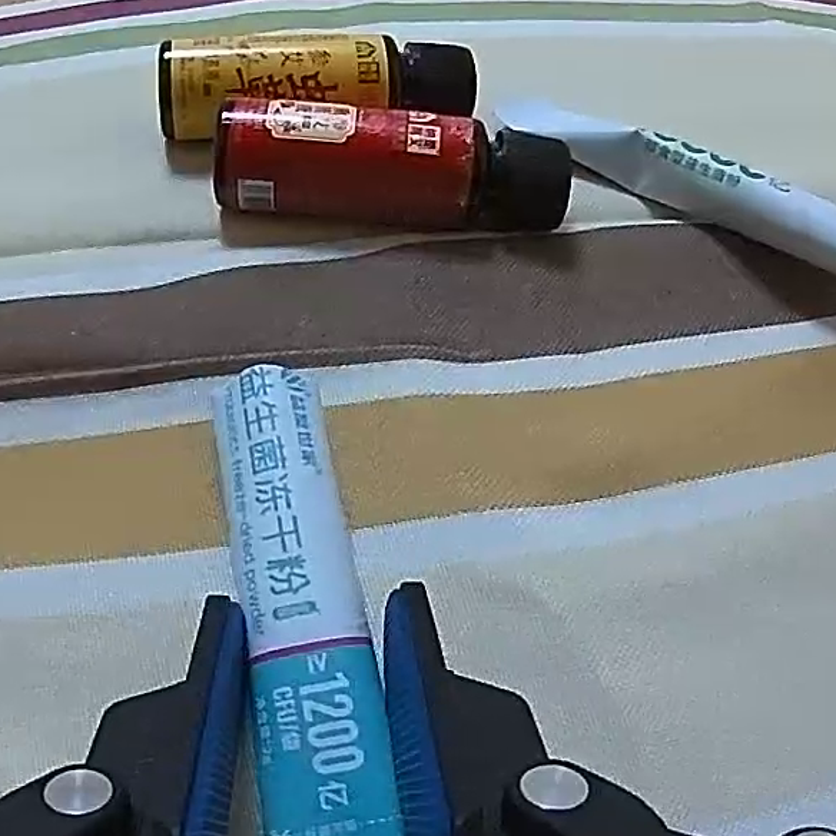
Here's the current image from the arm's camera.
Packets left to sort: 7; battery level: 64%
Input: Could you tell me the width of the red bottle located at (372,161)? Roughly is fine. Say it as you would aloud.
Output: One inch
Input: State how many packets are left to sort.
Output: 7 packets
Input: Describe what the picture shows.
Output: A gripper is positioned around a white and teal stick packet on a striped cloth, with two small bottles and another white packet lying beyond it.
Input: The length of the red bottle located at (372,161) is what? Roughly is fine. Say it as you would aloud.
Output: Three inches
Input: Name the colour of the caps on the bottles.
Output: Black
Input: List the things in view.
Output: Two small bottles, two stick packets, striped cloth, gripper jaws
Input: What is the Euclidean distance between the white tube located at (717,192) and the white-and-teal sachet located at (301,587)? Roughly is fine. Say it as you would aloud.
Output: Five inches
